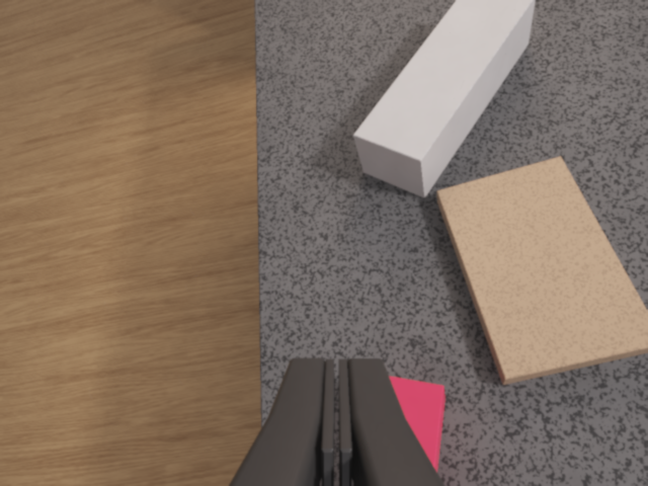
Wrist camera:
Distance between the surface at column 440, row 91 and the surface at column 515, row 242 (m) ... 0.170 m
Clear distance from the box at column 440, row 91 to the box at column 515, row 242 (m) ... 0.014 m
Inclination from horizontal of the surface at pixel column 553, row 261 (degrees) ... 0 deg
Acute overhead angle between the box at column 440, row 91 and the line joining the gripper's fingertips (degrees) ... 55 deg
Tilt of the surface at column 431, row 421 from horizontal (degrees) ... 0 deg
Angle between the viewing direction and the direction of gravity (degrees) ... 32 deg
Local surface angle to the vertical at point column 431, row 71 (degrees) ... 90 deg
